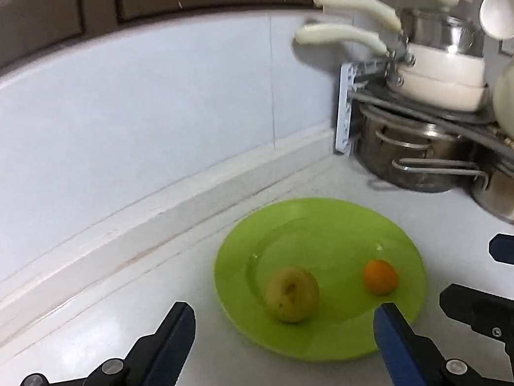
Set the gripper width for the yellow-green round fruit at pixel (291, 297): how wide is it?
Roughly 4.7 centimetres
The yellow-green round fruit at pixel (291, 297) — depth?
Roughly 23.7 centimetres
Depth estimate for the green plate, please.
Roughly 35.3 centimetres
